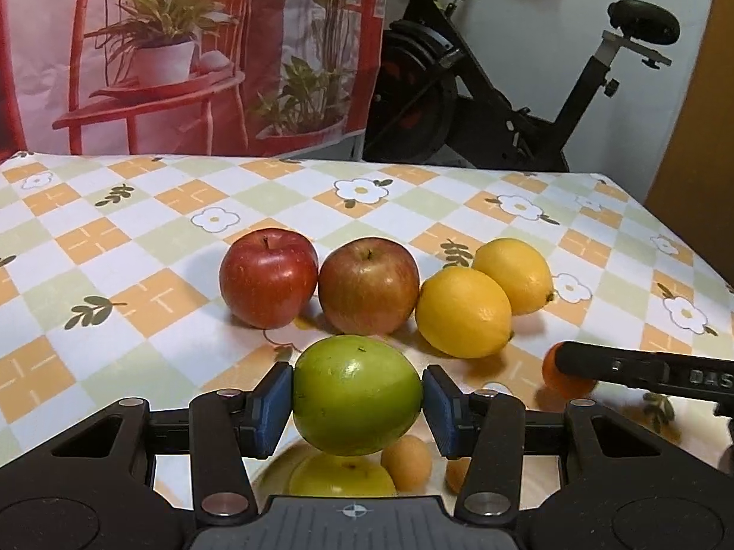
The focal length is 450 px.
<question>Choose true or false: the shiny red apple near (269, 267) is to the right of the exercise bike near (415, 103).
A. true
B. false</question>
<answer>B</answer>
<question>Pulled directly away from the camera, would the shiny red apple near (269, 267) lead the way ahead of the exercise bike near (415, 103)?
A. yes
B. no</question>
<answer>B</answer>
<question>In pixel coordinates where y counts downward from the top row, which of the exercise bike near (415, 103) or the shiny red apple near (269, 267) has the larger y value?
A. the exercise bike
B. the shiny red apple</question>
<answer>B</answer>
<question>Imagine a barrier running down the right edge of the frame. Which would be nearer to it sideways, the shiny red apple near (269, 267) or the exercise bike near (415, 103)?
A. the shiny red apple
B. the exercise bike</question>
<answer>B</answer>
<question>A rangefinder aimed at the exercise bike near (415, 103) accidentally measured the shiny red apple near (269, 267) instead. Is the resulting reading for the exercise bike near (415, 103) too high or too low?
A. too high
B. too low</question>
<answer>B</answer>
<question>Starting a slow upward pan at the bottom of the picture, which would a viewer see before the other: the exercise bike near (415, 103) or the shiny red apple near (269, 267)?
A. the exercise bike
B. the shiny red apple</question>
<answer>B</answer>
